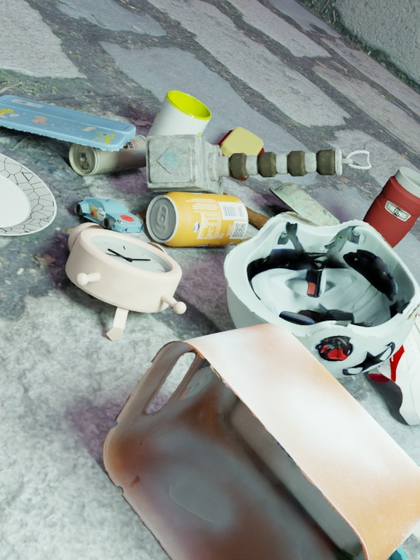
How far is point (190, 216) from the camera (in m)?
1.02
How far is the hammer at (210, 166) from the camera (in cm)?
107.4
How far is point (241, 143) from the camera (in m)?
1.38
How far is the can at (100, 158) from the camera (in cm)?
110.2
